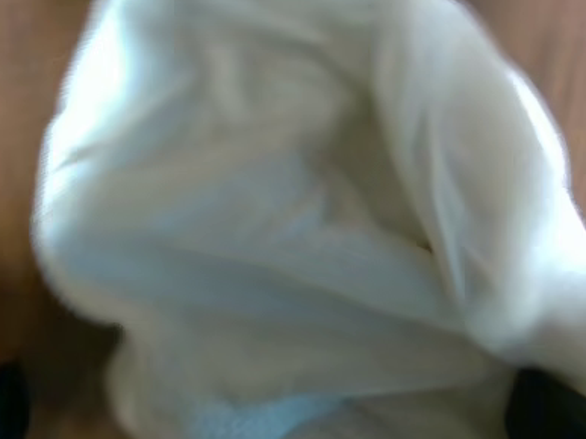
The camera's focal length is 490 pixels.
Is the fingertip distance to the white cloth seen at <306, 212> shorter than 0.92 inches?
no

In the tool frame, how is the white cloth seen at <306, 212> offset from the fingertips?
right 0.3 inches / up 1.3 inches / forward 0.6 inches

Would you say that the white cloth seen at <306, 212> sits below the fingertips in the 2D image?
no

